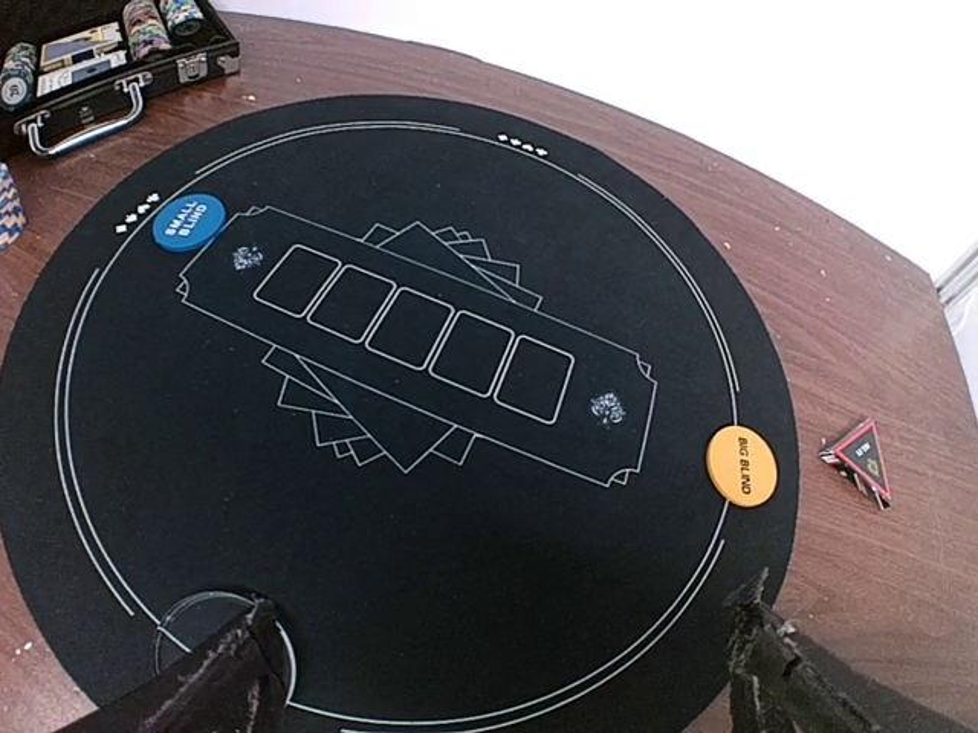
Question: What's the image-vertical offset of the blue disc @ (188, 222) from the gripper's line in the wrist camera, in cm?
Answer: Up by 5.6cm.

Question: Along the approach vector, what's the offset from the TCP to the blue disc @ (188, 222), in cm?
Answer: Roughly 22.4cm.

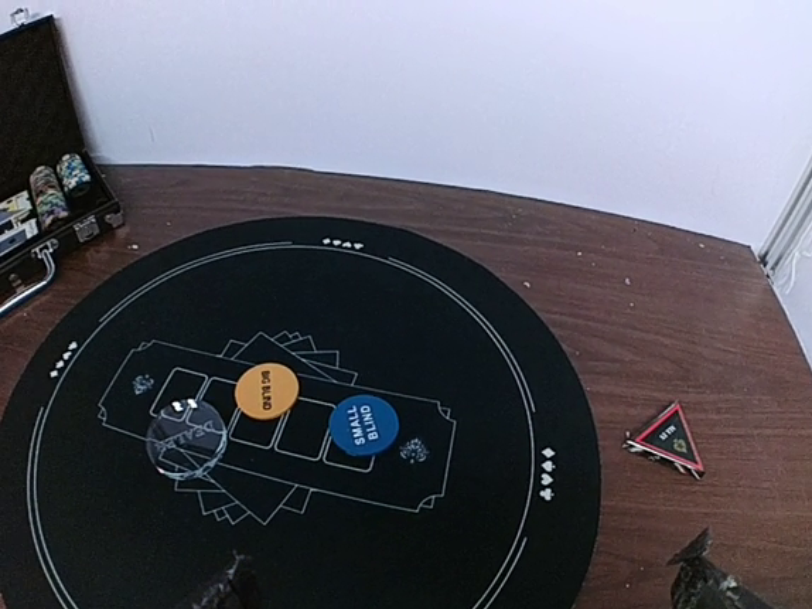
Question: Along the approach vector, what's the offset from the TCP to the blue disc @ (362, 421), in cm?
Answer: Roughly 21.2cm.

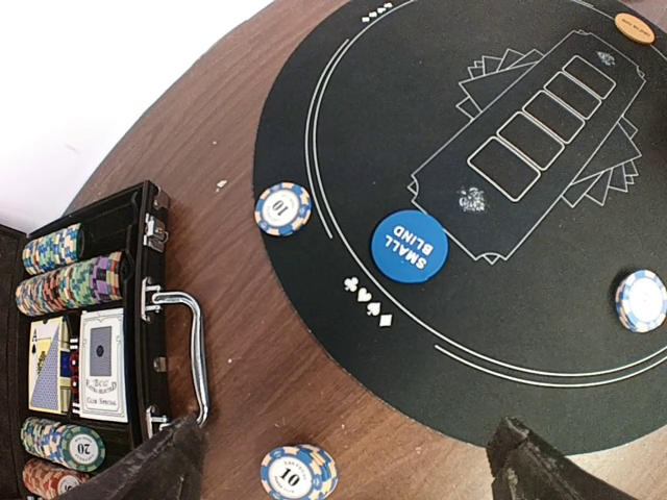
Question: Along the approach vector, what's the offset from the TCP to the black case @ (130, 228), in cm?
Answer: Roughly 16.3cm.

